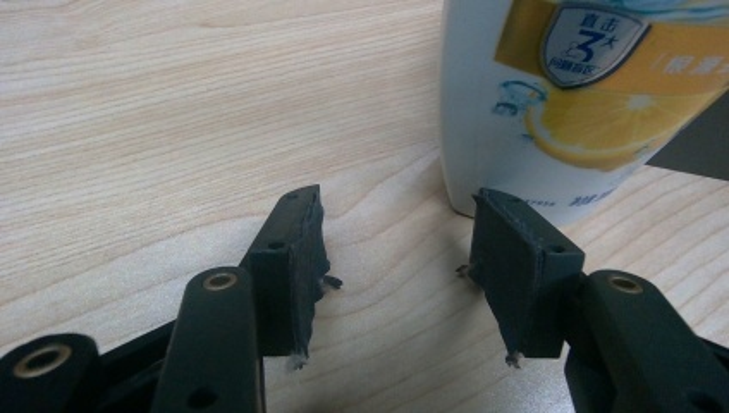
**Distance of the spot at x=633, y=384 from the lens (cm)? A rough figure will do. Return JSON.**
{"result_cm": 5}

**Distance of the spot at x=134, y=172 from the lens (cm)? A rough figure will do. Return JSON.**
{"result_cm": 12}

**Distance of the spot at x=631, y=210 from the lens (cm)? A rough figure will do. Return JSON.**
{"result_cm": 12}

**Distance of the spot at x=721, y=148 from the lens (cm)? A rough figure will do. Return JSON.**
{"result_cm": 12}

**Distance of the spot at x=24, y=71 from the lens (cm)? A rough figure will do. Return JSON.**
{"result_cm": 14}

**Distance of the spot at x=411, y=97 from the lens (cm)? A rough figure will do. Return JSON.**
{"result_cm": 14}

